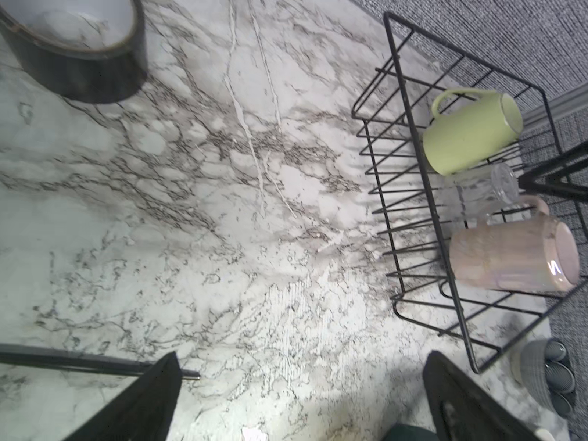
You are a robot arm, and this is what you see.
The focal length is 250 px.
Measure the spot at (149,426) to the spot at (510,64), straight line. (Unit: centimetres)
83.2
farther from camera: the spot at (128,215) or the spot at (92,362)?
spot at (128,215)
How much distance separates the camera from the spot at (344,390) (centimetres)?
27.2
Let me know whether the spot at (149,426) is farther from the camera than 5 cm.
yes
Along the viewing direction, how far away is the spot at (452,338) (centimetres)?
37.4
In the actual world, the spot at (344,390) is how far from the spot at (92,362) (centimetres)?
23.9
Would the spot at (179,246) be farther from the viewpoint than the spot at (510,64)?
no
